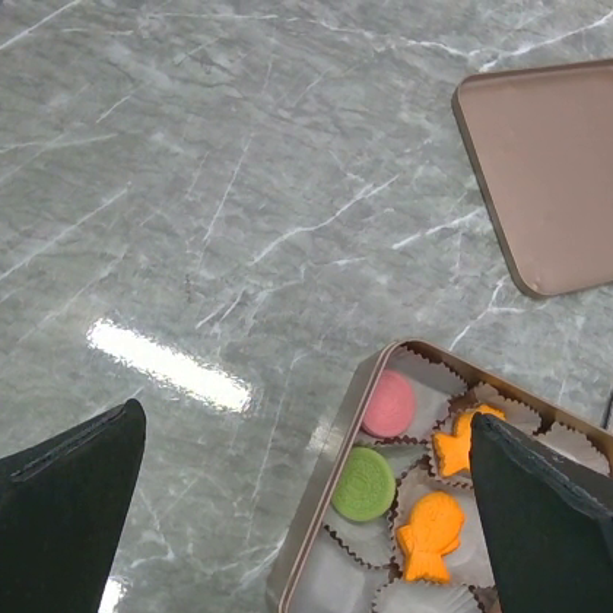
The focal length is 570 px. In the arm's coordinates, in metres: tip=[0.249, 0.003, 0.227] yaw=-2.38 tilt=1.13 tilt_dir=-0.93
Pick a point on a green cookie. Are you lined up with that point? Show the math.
Green cookie: at (364, 495)
Where the gripper would land, going straight down: (228, 460)
Gap right in the image ≈ 0.079 m
Gap up in the image ≈ -0.020 m
Image right, in the arm's axes = (cos(yaw), sin(yaw)) = (cos(-2.38), sin(-2.38)) = (-0.724, -0.690)
Image up, in the arm's axes = (-sin(yaw), cos(yaw)) = (0.690, -0.724)
Move = gap right × image right + gap up × image up = 0.079 × (-0.724, -0.690) + (-0.020) × (0.690, -0.724) = (-0.071, -0.040) m
Goal = tip + move = (0.249, 0.003) + (-0.071, -0.040) = (0.178, -0.037) m
Distance to move = √((-0.071)² + (-0.040)²) = 0.081 m
Lined up (within 0.02 m)? 0.081 ≥ 0.02, so no
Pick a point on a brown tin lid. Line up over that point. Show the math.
Brown tin lid: at (584, 189)
Where the gripper would land, going straight down: (228, 460)
Gap right in the image ≈ 0.271 m
Gap up in the image ≈ 0.222 m
Image right, in the arm's axes = (cos(yaw), sin(yaw)) = (cos(-2.38), sin(-2.38)) = (-0.724, -0.690)
Image up, in the arm's axes = (-sin(yaw), cos(yaw)) = (0.690, -0.724)
Move = gap right × image right + gap up × image up = 0.271 × (-0.724, -0.690) + 0.222 × (0.690, -0.724) = (-0.043, -0.348) m
Goal = tip + move = (0.249, 0.003) + (-0.043, -0.348) = (0.206, -0.345) m
Distance to move = √((-0.043)² + (-0.348)²) = 0.351 m
Lined up before the move (within 0.02 m)? 0.351 ≥ 0.02, so no
